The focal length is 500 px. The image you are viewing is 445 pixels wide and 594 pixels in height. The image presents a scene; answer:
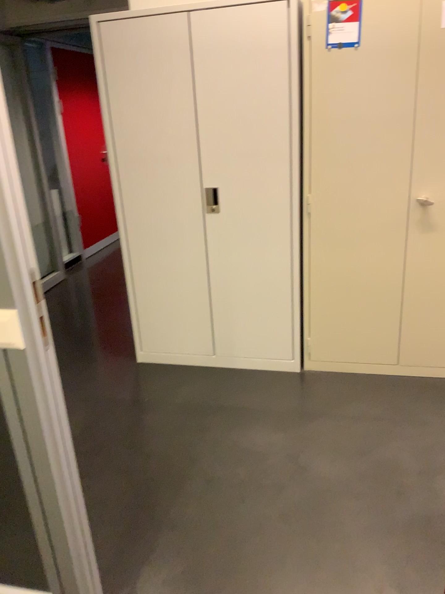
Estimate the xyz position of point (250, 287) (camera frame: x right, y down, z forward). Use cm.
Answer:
(16, -2, 272)

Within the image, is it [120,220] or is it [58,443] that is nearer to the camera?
[58,443]

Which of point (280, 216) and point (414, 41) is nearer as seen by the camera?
point (414, 41)

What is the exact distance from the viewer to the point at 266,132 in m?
2.42

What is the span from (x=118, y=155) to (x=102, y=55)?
1.59 feet

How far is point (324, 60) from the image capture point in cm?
229

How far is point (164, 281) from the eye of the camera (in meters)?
2.82

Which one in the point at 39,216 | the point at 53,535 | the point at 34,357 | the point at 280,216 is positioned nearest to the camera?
the point at 34,357

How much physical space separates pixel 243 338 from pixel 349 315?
606mm

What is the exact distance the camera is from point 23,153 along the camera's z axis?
4.27m

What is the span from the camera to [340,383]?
8.79 feet

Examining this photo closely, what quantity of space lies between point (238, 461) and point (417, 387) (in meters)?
1.06

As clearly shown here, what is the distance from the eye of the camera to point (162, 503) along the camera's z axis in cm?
192

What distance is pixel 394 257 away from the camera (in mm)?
2512

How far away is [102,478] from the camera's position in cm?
206

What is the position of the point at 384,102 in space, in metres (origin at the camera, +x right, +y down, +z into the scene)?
(0.75, -0.86, 2.27)

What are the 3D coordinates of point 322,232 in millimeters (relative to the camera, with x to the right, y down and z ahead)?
(517, -300, 2543)

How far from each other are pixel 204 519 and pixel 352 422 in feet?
2.88

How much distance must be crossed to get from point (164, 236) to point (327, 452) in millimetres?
1391

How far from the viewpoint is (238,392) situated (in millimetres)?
2662

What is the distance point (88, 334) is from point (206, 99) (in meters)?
1.83

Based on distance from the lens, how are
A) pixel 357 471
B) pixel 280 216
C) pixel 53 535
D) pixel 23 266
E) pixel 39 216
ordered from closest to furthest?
pixel 23 266, pixel 53 535, pixel 357 471, pixel 280 216, pixel 39 216

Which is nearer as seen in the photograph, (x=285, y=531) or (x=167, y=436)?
(x=285, y=531)
